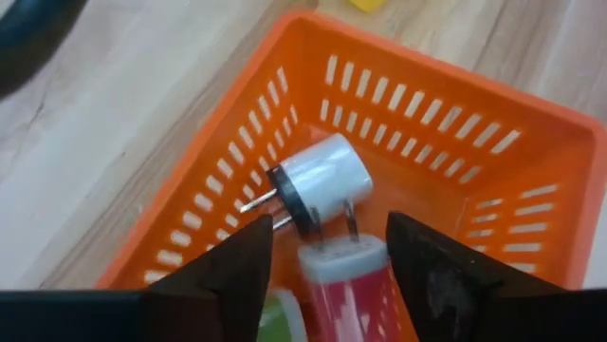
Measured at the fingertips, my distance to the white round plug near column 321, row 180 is 0.02 meters.
